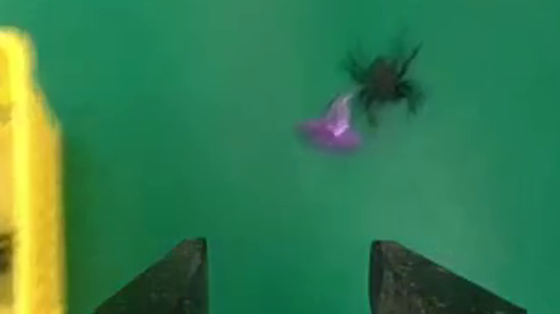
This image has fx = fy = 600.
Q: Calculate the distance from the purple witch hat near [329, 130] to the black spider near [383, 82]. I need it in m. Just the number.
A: 0.03
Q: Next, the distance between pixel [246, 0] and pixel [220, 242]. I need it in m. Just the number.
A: 0.09
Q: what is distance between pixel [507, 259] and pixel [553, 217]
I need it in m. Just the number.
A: 0.02
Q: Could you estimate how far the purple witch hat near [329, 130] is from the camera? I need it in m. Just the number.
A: 0.22
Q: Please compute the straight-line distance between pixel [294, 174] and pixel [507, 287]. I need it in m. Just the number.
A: 0.08
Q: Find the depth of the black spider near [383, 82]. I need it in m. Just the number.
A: 0.22
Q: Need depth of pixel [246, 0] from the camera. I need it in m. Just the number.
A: 0.23
